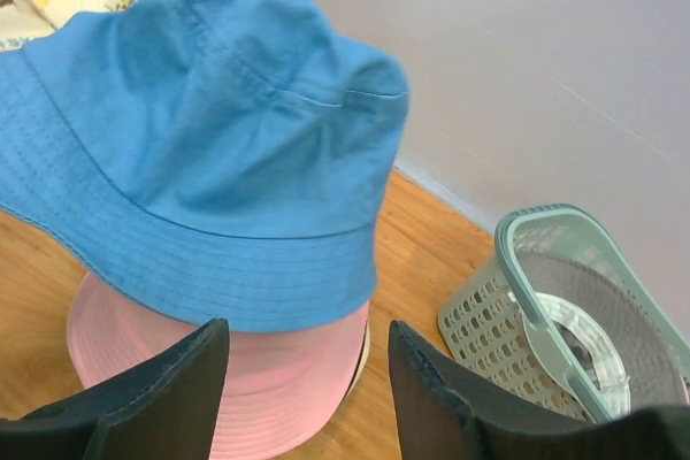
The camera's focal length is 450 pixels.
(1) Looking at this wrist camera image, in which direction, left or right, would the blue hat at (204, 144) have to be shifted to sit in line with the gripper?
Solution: right
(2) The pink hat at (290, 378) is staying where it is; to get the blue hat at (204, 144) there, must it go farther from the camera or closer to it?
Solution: farther
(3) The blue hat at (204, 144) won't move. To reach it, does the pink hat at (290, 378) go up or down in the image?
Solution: up
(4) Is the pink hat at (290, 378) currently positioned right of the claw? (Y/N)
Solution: N
